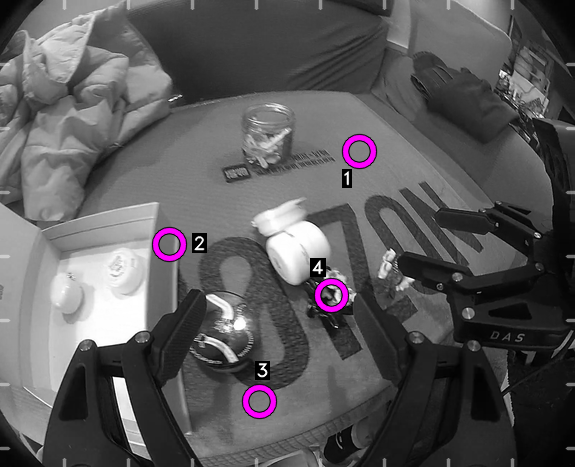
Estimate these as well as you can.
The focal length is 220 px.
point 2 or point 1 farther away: point 1
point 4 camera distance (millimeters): 189
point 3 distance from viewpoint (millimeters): 155
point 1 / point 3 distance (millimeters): 404
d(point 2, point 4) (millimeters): 173
